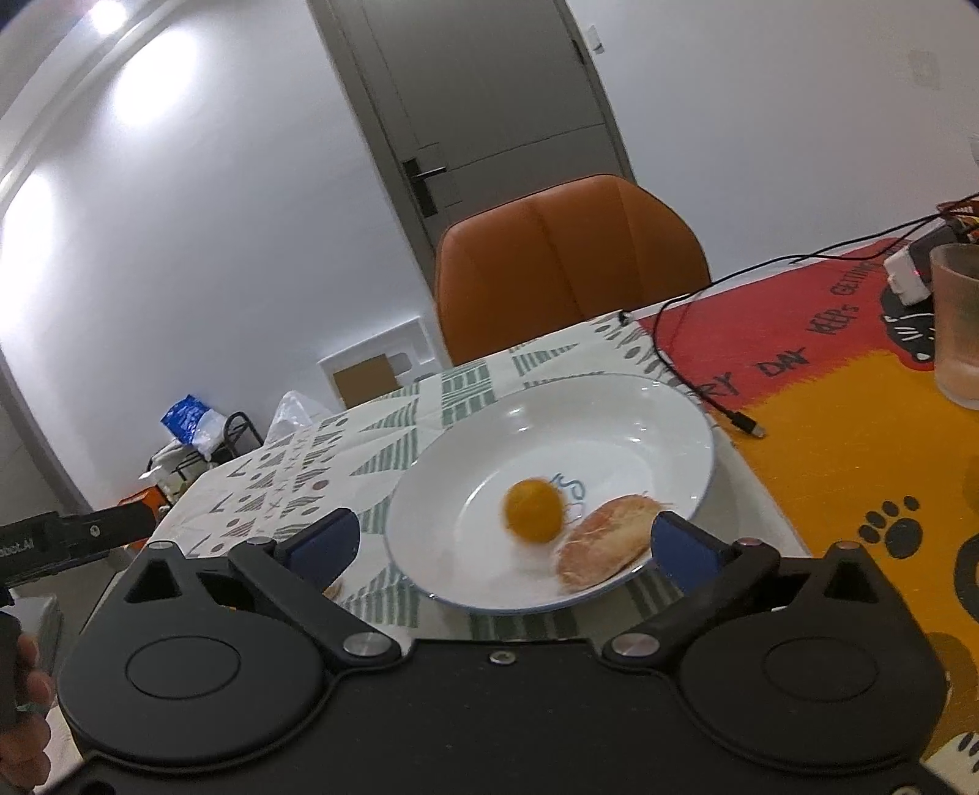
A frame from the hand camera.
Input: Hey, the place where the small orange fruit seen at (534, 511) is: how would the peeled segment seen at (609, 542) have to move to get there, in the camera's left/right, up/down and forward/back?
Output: left 1.4 inches, up 0.3 inches, forward 1.3 inches
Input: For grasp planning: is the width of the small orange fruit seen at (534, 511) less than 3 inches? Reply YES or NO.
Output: YES
